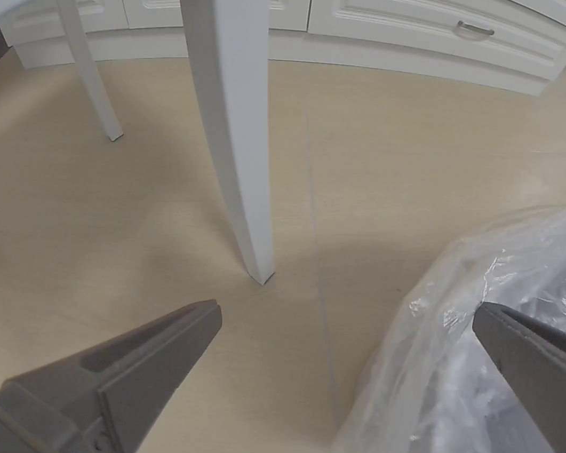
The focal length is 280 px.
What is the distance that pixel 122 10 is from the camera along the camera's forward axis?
44.8cm

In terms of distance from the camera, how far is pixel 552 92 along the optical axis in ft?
2.035

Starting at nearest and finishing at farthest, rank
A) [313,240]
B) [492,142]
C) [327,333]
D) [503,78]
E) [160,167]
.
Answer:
1. [327,333]
2. [313,240]
3. [160,167]
4. [492,142]
5. [503,78]

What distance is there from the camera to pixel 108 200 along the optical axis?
16.14 inches

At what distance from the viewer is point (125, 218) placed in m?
0.399

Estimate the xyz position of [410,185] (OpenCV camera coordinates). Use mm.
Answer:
(215, -66, 433)

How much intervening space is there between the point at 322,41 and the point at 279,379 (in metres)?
0.634

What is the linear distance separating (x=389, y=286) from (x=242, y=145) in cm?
30.6

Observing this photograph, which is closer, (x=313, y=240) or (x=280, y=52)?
(x=313, y=240)

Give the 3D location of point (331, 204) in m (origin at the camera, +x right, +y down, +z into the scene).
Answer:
(0.073, -0.033, 0.417)

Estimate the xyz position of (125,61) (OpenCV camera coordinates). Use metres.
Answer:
(-0.401, -0.369, 0.563)

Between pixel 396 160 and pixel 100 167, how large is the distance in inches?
20.36

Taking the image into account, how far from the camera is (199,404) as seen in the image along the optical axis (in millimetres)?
302

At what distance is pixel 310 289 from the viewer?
1.187 feet

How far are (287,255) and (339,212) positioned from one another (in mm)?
103

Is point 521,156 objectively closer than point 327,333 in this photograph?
No

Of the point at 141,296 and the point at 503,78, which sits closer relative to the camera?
the point at 141,296

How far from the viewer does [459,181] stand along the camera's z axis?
0.438m

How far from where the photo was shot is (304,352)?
328 millimetres

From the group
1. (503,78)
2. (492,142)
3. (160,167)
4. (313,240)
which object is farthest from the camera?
(503,78)

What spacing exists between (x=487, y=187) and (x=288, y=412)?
19.56 inches

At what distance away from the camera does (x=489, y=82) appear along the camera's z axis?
0.574 meters

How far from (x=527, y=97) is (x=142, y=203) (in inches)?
41.05
